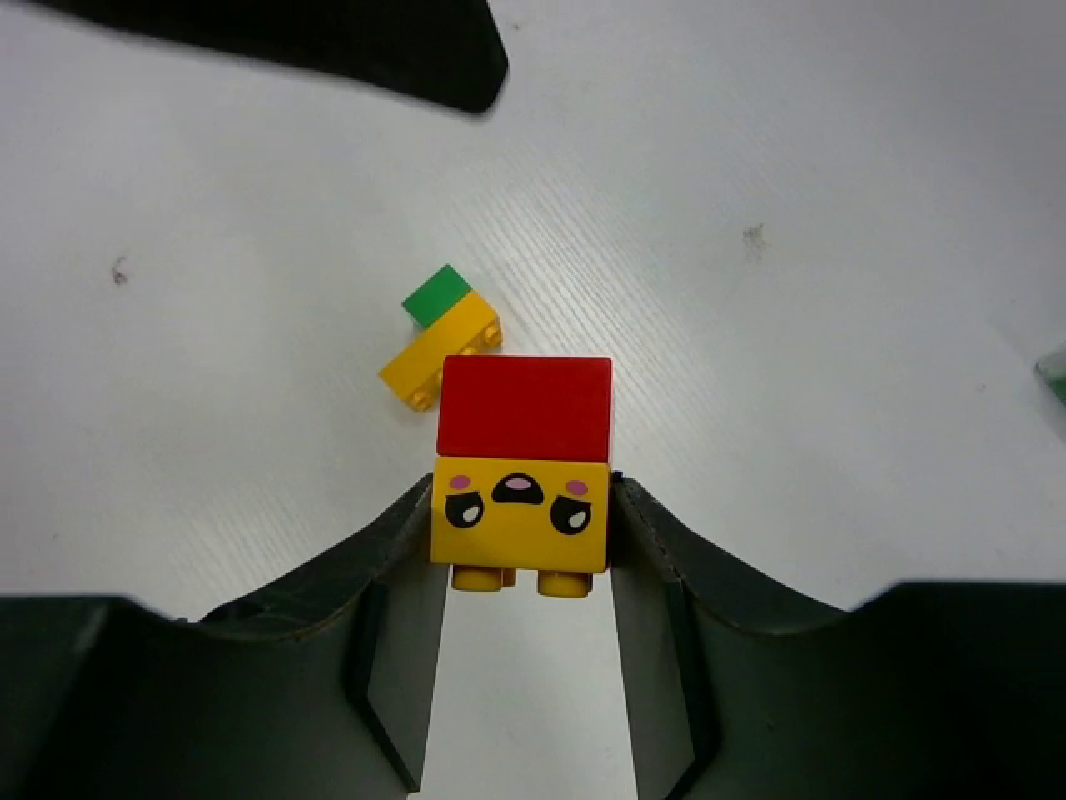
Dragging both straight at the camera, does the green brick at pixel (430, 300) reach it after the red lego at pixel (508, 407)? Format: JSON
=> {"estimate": "yes"}
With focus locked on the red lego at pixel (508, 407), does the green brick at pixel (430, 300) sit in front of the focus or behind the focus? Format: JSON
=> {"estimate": "behind the focus"}
